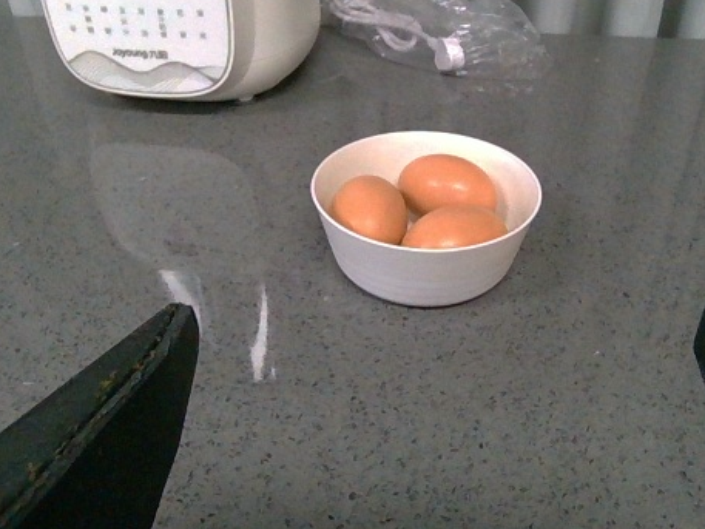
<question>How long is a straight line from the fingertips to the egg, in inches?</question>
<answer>9.6</answer>
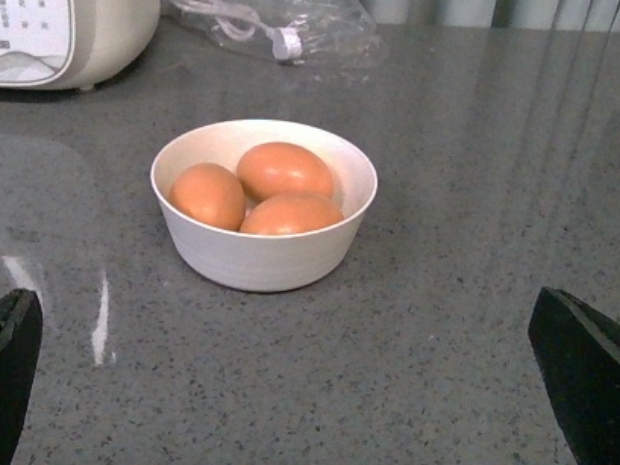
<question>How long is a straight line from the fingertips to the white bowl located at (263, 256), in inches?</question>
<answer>7.2</answer>
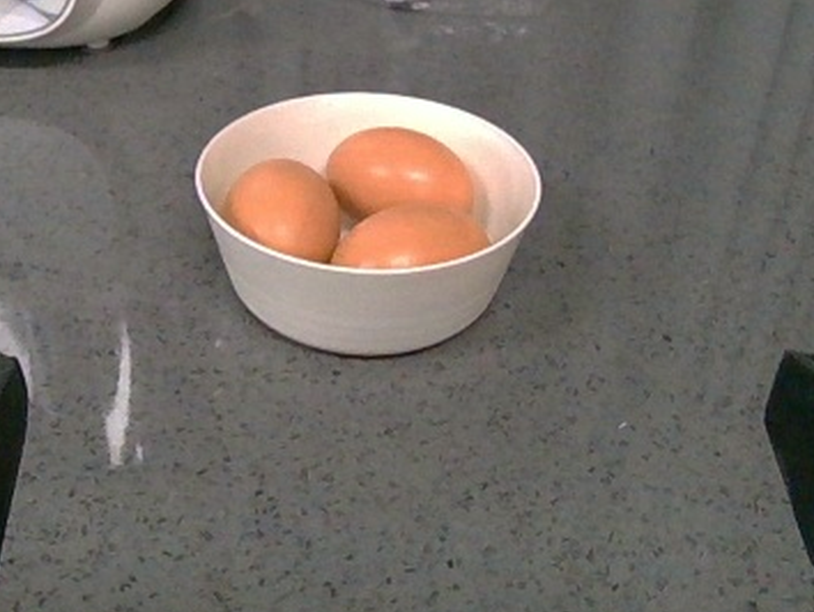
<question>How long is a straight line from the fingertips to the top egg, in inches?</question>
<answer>9.6</answer>
